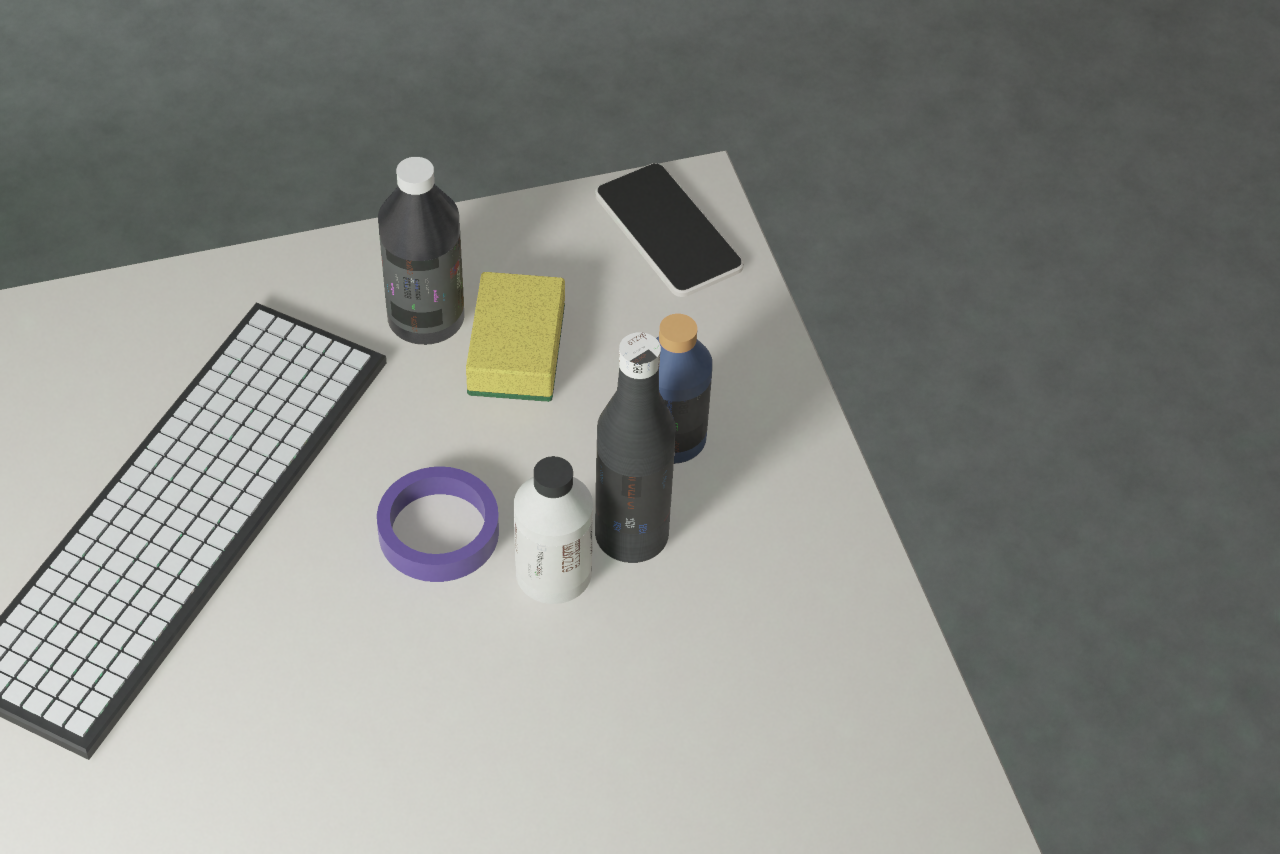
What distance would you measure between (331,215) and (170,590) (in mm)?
1310

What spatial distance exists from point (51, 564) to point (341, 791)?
1.003 ft

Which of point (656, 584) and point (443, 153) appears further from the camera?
point (443, 153)

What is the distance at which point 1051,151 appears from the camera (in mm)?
3063

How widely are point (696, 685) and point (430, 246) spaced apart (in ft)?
1.39

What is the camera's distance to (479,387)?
1.85 meters

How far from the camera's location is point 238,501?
1761 mm

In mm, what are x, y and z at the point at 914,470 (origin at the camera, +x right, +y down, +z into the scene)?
(339, 54, 2710)

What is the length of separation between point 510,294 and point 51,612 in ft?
1.54

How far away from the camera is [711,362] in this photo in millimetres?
1759

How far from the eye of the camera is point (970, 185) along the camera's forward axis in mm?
3018

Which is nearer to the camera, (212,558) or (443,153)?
(212,558)

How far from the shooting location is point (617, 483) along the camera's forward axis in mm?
1677

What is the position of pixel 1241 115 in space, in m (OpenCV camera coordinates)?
(0.856, -0.443, 3.119)

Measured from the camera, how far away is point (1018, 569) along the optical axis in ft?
8.60

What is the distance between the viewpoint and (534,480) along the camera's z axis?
164.2 cm

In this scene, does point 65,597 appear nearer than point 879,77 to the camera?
Yes
